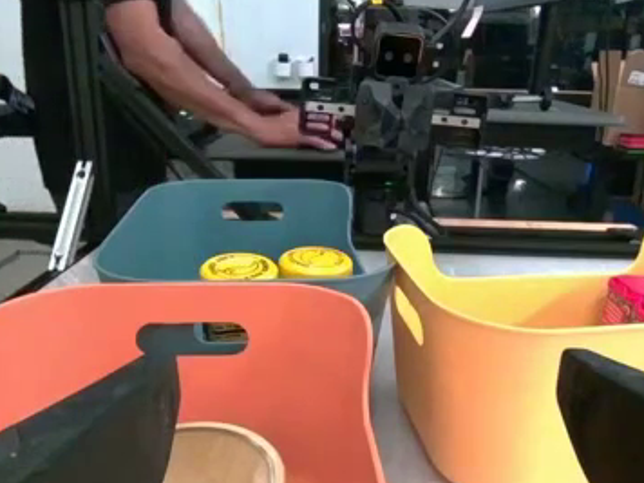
Operator: Range to the spot at column 478, row 422 (cm)? No need to be exact.
Robot: 30cm.
Operator: Range to the spot at column 232, row 398 (cm)? No need to be exact.
Robot: 33cm.
Operator: Range to the spot at column 286, row 351 (cm)? No need to be exact.
Robot: 32cm.
Operator: Range to the spot at column 123, row 313 (cm)? No need to be exact.
Robot: 31cm.
Operator: Range to the spot at column 210, row 321 (cm)? No need to be exact.
Robot: 31cm.
